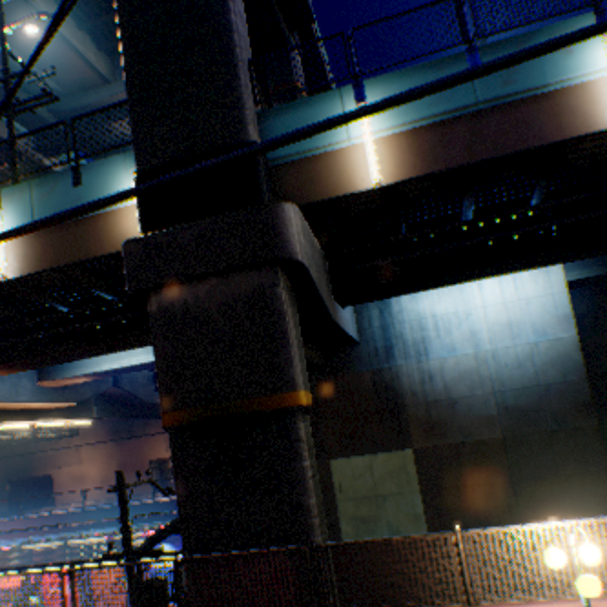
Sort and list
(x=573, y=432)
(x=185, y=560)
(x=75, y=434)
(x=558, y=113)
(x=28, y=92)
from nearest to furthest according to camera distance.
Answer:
(x=185, y=560) < (x=558, y=113) < (x=573, y=432) < (x=28, y=92) < (x=75, y=434)

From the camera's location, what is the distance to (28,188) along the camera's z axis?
15406 millimetres

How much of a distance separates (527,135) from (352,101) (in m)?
3.86

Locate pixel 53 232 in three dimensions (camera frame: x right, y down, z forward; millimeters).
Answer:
(-6600, -1820, 15053)

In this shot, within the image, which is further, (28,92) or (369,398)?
(28,92)

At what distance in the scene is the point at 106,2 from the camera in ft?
94.8

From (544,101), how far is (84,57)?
2475cm

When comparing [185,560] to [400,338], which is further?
[400,338]

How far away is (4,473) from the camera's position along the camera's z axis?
6026 cm

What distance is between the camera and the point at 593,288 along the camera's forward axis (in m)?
22.6

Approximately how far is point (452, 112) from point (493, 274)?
577cm

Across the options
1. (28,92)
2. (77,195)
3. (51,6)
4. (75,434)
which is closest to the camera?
(77,195)

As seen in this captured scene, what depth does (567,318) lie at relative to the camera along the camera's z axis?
2050cm

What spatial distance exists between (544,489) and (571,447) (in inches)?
65.3

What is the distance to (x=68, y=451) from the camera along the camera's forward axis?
2328 inches

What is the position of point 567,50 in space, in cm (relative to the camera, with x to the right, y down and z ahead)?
(544, -521, 1307)

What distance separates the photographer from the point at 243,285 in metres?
12.9

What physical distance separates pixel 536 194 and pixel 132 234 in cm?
1017

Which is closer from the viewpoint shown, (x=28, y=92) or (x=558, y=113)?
(x=558, y=113)

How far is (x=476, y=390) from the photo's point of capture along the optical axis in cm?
2066

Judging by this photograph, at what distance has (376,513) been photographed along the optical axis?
20.6 meters

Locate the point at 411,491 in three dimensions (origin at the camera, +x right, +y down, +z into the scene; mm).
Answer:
(3739, 6708, 20499)

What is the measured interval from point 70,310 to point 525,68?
1406 centimetres
